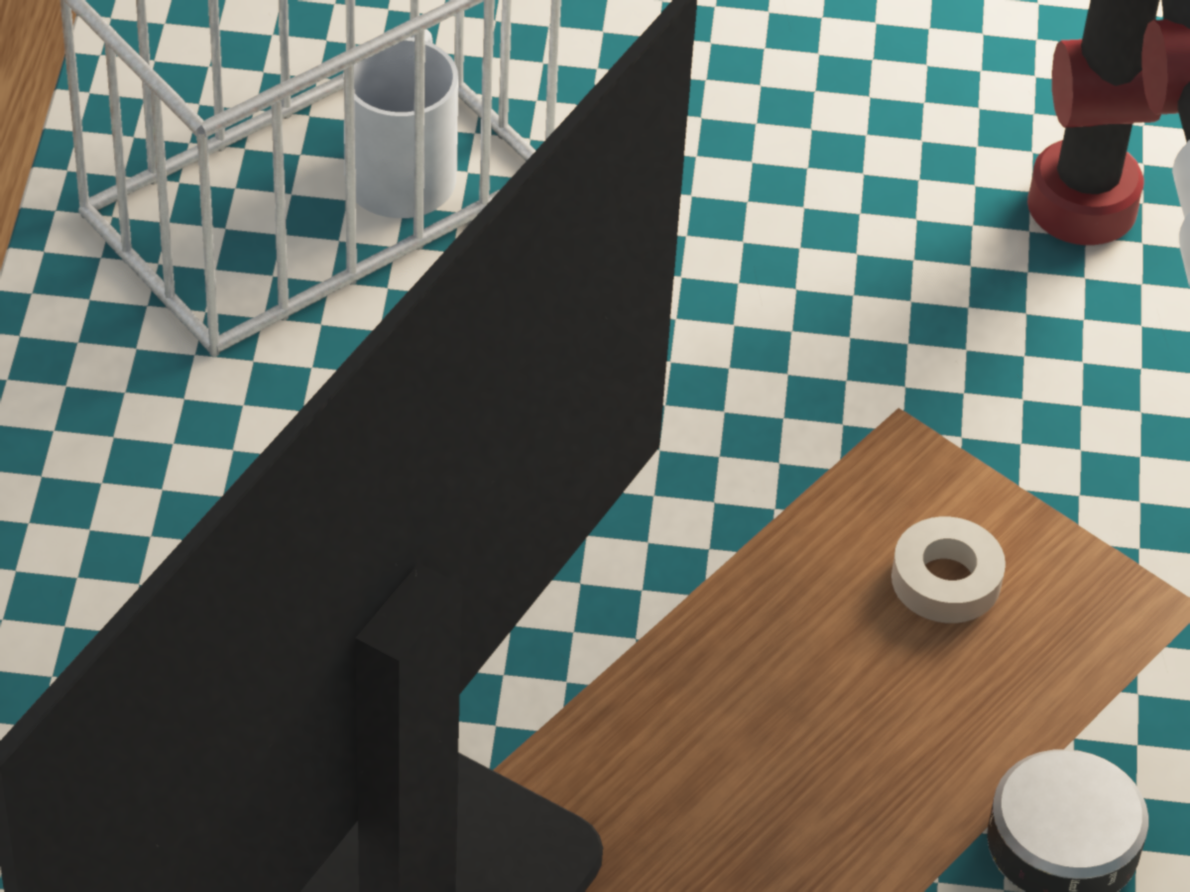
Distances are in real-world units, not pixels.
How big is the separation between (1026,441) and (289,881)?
2.023 ft

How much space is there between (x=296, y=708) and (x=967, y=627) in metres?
0.536

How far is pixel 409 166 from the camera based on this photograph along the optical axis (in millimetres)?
2255

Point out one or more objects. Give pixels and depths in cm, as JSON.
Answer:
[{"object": "can", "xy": [1067, 824], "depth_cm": 196.3}]

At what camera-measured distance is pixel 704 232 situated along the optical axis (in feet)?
7.521

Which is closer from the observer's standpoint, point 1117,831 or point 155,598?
point 155,598

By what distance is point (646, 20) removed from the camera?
95.24 inches

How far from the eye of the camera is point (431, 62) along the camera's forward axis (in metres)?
2.272

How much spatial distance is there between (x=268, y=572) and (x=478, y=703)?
0.466m

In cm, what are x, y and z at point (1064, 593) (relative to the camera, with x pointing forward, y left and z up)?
(211.3, -27.5, -8.6)

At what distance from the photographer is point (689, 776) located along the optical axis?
6.613 ft

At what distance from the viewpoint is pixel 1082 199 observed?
2.276 metres

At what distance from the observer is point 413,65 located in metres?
2.281

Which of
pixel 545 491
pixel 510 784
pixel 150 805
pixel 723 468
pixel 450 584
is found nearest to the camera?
pixel 150 805

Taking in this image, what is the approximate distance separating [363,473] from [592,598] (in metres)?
0.473

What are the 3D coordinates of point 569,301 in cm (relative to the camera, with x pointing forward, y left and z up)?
(178.1, 1.2, 7.1)

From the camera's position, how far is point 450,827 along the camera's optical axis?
74.28 inches

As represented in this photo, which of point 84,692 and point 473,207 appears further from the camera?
point 473,207
